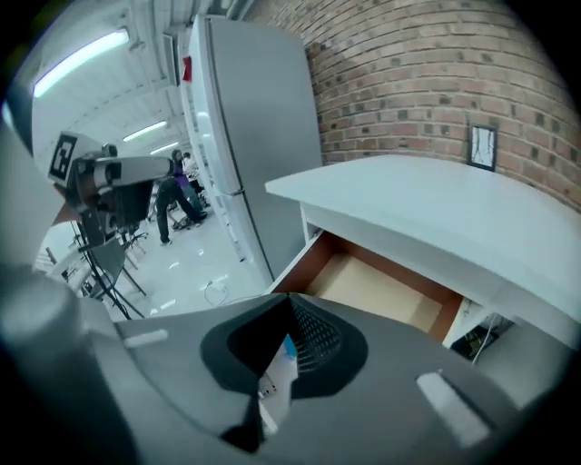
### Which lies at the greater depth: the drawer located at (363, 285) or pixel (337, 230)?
The drawer located at (363, 285) lies farther out.

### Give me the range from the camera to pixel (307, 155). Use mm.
Roughly 682 millimetres from the viewpoint.

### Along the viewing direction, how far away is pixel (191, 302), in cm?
I'd say 91.0 centimetres.

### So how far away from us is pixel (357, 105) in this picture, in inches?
Maybe 19.2 inches.

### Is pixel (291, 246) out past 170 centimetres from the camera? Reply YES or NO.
NO

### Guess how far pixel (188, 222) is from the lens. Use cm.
It's 238.2 centimetres away.

